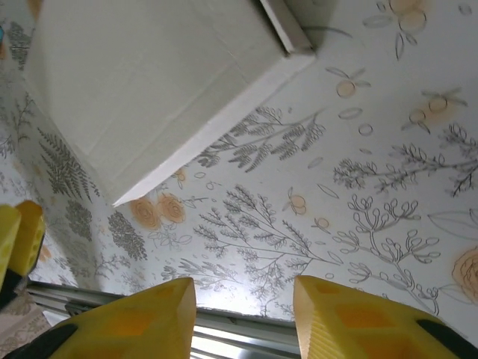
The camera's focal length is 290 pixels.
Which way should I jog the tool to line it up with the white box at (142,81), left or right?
Left.
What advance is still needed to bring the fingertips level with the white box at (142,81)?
4.3 in.
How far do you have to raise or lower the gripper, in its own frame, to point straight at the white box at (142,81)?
2.0 in up.
